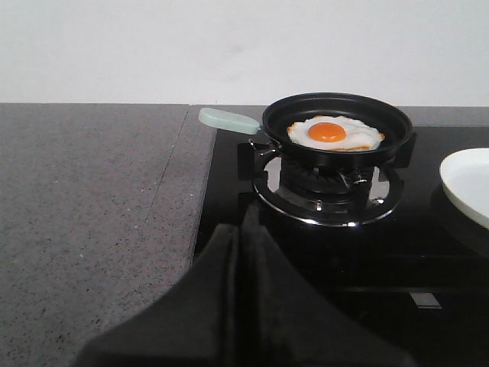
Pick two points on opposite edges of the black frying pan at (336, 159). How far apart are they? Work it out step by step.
Real span ≈ 21.0 cm
Edge pixels: (206, 124), (410, 134)
Span in the image = √((410 - 206)² + (134 - 124)²) = 204 px
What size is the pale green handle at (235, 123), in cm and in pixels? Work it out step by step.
Real span ≈ 6.4 cm
Edge pixels: (198, 115), (259, 128)
Span in the image = √((259 - 198)² + (128 - 115)²) = 62 px
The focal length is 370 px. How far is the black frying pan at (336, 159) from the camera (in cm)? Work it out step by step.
Depth = focal length × real span / span in the image = 370 × 21.0 / 204 = 38.1 cm
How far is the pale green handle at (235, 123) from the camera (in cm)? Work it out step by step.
Depth = focal length × real span / span in the image = 370 × 6.4 / 62 = 38.2 cm
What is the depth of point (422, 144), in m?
0.567
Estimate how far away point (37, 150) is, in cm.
54.6
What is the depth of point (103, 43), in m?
0.648
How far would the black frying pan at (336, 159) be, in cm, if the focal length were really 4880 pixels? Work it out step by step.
Depth = focal length × real span / span in the image = 4880 × 21.0 / 204 = 502.4 cm
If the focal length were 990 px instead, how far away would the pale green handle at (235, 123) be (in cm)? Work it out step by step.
Depth = focal length × real span / span in the image = 990 × 6.4 / 62 = 102.2 cm
